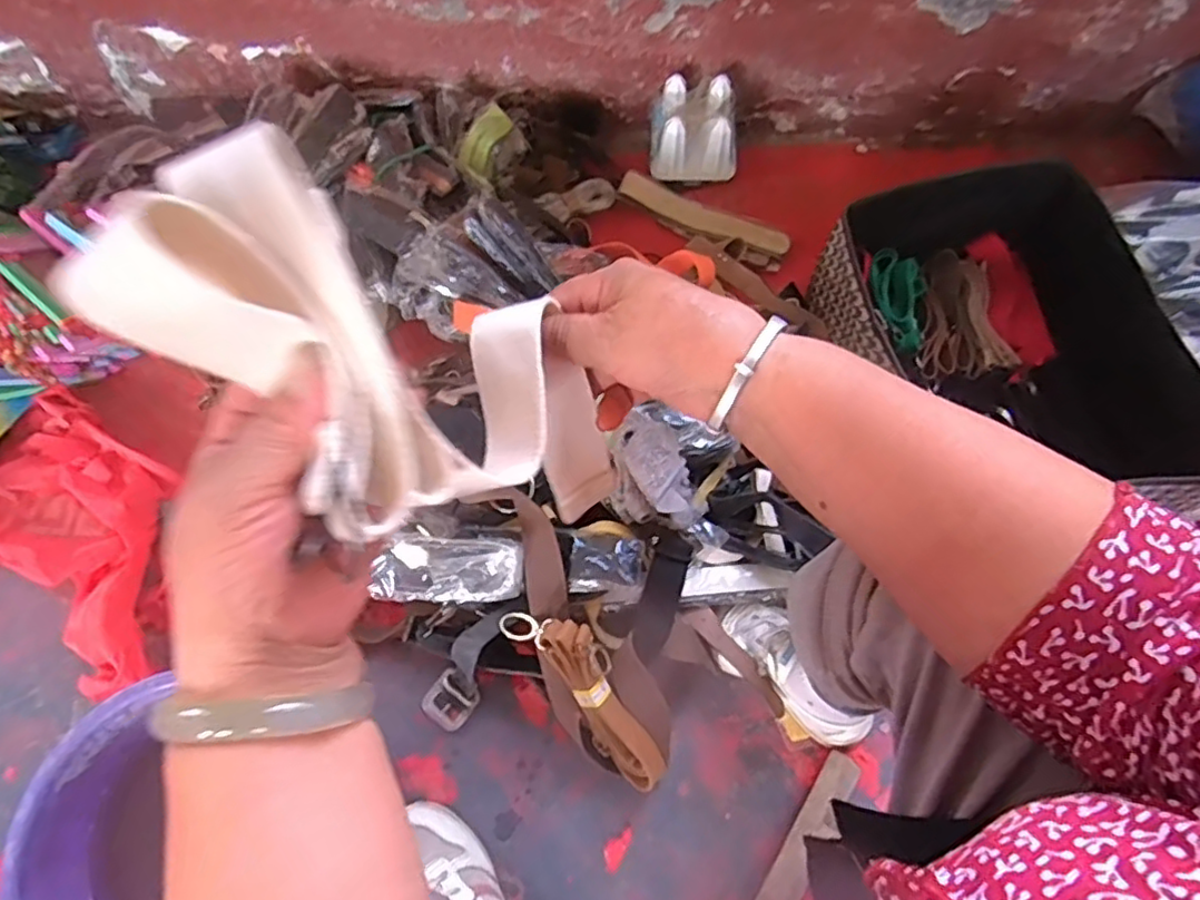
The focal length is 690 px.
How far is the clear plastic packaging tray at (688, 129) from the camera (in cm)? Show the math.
Opposite edges: (679, 73), (679, 183)
Real size ≈ 15.6 cm
Size in pixels = 183 − 73 = 110 px
Depth = focal length × real size ÷ size in pixels = 690 × 15.6 ÷ 110 = 97.9 cm
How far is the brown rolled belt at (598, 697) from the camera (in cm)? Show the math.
Opposite edges: (531, 617), (645, 792)
Real size ≈ 20.6 cm
Size in pixels = √((645 − 531)² + (792 − 617)²) = 209 px
Depth = focal length × real size ÷ size in pixels = 690 × 20.6 ÷ 209 = 68.0 cm
